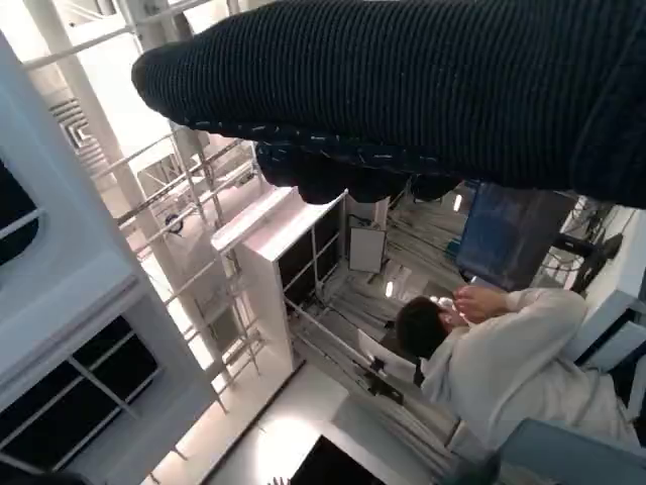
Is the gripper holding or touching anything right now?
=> Nothing that can be seen
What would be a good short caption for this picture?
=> Robot's tilted view of a busy indoor workspace
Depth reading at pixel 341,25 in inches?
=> 2.7 inches
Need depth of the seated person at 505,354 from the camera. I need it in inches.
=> 42.2 inches
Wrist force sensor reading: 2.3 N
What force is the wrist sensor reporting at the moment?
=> 2.3 N
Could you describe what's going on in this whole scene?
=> The view is tilted and shows a bright indoor space with white frames, metal rails and dark panels. A dark-haired person in a pale long-sleeved top is at the right, with their hands raised near their face. Dark, ribbed gripper fingers stretch across the top of the picture.
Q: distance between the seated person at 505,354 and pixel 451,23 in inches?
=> 45.7 inches
